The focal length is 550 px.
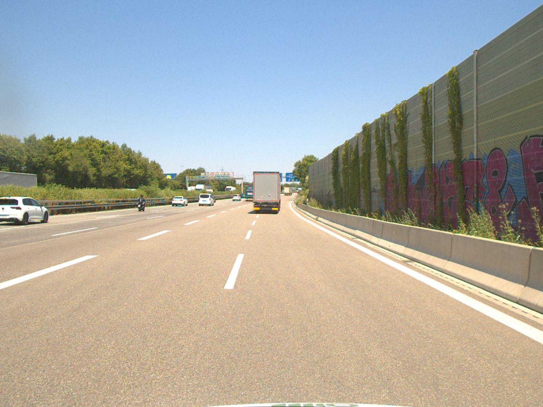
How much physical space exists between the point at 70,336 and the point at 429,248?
378 inches

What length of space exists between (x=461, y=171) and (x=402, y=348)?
11.9 m

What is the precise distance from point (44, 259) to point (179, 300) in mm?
7229

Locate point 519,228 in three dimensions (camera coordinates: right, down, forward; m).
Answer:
(5.91, 0.56, 12.92)

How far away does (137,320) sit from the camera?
7.09m

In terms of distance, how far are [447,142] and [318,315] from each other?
1250 centimetres

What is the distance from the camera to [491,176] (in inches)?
571

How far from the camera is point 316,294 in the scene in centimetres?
897

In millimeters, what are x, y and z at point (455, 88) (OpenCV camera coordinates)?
(5767, -3431, 16964)

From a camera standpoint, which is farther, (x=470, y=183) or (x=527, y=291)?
(x=470, y=183)

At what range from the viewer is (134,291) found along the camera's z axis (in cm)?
930

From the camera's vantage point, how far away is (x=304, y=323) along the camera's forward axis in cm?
688

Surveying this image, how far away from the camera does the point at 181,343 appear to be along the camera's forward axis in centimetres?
593

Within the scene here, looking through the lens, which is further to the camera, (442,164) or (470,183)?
(442,164)

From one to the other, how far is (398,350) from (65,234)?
2057 centimetres

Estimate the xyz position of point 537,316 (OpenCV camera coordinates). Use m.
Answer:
(3.62, 1.46, 7.37)

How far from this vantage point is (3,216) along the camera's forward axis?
2702 cm

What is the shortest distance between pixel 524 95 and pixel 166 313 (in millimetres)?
9715

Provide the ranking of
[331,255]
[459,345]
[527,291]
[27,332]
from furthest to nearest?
[331,255] → [527,291] → [27,332] → [459,345]

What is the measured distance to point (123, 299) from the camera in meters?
8.48

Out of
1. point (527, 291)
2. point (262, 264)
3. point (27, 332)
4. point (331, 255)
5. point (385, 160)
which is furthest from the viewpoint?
point (385, 160)

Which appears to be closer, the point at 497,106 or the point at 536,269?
the point at 536,269

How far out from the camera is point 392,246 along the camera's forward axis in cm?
1691
